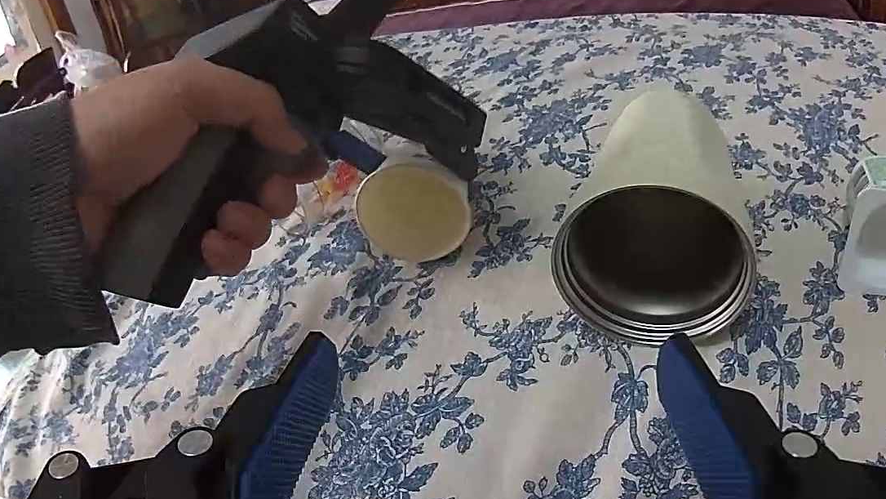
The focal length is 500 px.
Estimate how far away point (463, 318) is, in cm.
27.7
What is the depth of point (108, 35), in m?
1.543
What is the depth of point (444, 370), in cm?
25.1
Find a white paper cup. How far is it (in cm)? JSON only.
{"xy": [411, 208], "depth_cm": 30.2}
